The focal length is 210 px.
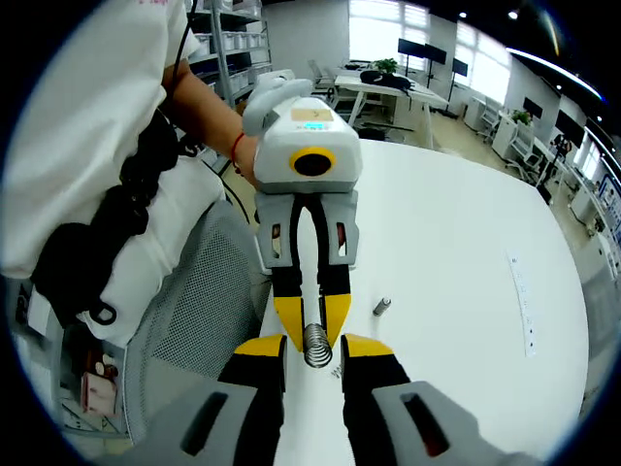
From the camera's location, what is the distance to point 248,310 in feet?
1.139

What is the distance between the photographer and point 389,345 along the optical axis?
286 millimetres

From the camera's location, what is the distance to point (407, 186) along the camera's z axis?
0.517 m

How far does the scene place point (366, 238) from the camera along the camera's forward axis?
416 mm

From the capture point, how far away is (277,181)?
5.61 inches

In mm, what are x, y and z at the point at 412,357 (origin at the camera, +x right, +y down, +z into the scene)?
(162, 192, 268)

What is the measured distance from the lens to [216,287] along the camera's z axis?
0.971ft

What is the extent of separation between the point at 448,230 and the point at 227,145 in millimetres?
488

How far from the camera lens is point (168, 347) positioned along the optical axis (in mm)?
202

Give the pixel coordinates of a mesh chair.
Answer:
(185, 321)

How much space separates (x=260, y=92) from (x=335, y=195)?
102 mm

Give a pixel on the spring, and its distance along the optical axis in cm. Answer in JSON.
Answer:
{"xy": [317, 344], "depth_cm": 11.1}

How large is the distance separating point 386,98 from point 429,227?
3.298 metres

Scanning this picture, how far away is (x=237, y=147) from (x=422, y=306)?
380 mm

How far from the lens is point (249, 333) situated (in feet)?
1.118

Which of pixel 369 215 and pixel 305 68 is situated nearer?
pixel 369 215

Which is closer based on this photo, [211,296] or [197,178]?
[197,178]

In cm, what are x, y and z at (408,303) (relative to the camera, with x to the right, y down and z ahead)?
(17.0, 11.2, 32.7)

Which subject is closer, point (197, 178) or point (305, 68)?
point (197, 178)
